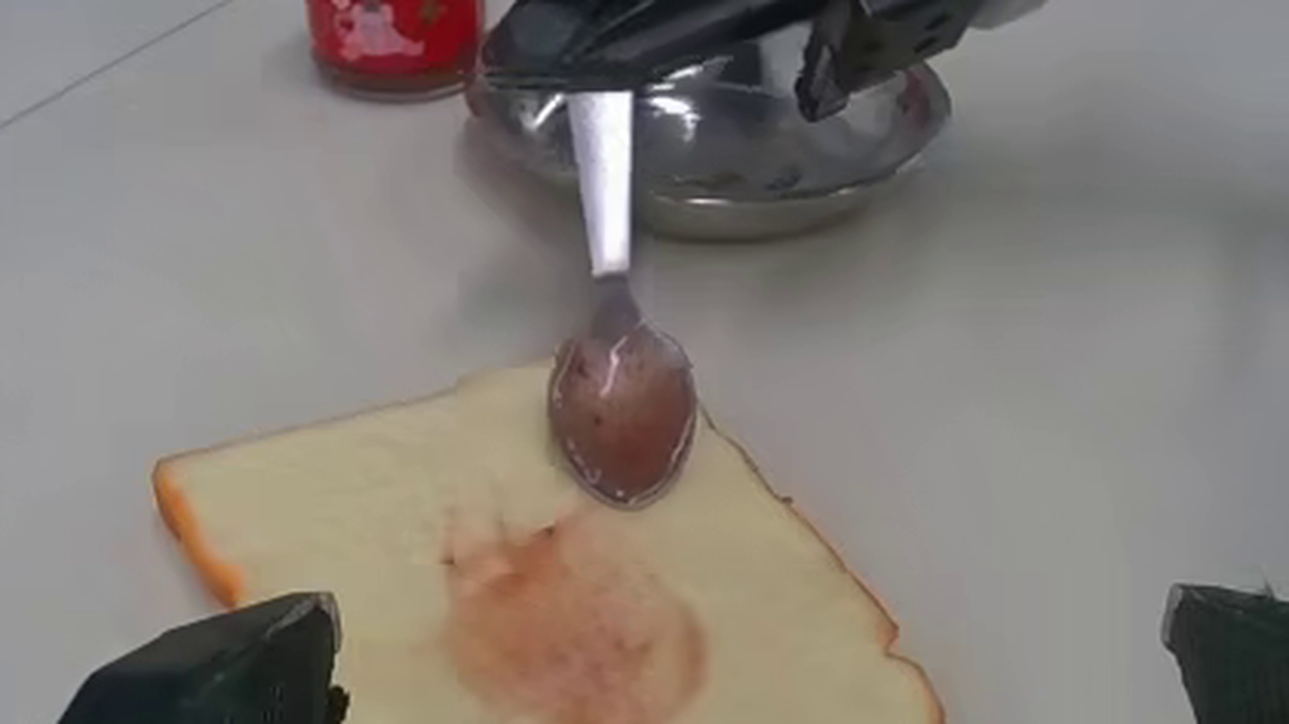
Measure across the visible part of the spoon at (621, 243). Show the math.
Real span ≈ 8.1 cm
Opposite edges: (621, 93), (621, 507)
Span in the image = 507 - 93 = 414 px
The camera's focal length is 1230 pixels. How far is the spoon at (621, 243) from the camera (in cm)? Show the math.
Depth = focal length · real span / span in the image = 1230 · 8.1 / 414 = 24.1 cm
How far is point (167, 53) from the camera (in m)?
0.404
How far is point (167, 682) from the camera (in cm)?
7.7
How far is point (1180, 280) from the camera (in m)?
0.327
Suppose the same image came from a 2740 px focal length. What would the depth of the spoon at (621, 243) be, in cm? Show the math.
Depth = focal length · real span / span in the image = 2740 · 8.1 / 414 = 53.6 cm
